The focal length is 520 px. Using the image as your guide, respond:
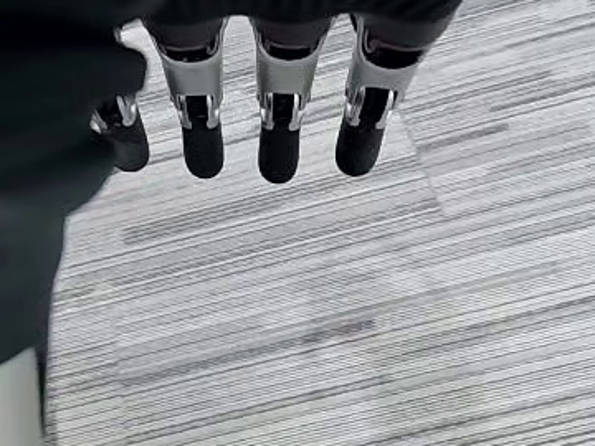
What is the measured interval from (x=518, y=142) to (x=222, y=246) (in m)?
0.416

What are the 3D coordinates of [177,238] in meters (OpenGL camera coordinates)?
(-0.164, -0.022, -0.697)

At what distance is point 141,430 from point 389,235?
391 mm

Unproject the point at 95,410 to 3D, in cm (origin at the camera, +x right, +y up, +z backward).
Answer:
(-24.6, -22.8, -59.3)

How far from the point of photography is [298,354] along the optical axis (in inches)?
24.28

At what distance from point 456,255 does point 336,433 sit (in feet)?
0.871

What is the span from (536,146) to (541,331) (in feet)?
0.833

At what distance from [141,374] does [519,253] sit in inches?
19.18

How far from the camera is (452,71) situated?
80.0 cm

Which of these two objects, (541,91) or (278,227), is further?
(541,91)

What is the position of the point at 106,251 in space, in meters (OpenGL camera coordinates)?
(-0.263, -0.040, -0.692)

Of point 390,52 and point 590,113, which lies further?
point 590,113

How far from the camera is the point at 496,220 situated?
2.260ft

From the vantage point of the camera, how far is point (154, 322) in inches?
25.24

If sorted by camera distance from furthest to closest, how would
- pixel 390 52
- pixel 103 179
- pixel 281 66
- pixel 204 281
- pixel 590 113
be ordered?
pixel 590 113
pixel 204 281
pixel 281 66
pixel 390 52
pixel 103 179

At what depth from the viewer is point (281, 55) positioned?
0.423 feet

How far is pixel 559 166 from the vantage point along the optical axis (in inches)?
28.37

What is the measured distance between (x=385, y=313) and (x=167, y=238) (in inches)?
11.97

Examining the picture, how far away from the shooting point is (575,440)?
566mm

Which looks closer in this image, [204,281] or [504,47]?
[204,281]

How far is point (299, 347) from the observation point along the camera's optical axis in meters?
0.620

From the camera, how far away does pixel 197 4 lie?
0.234 ft

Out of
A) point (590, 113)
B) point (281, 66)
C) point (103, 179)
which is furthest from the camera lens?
point (590, 113)
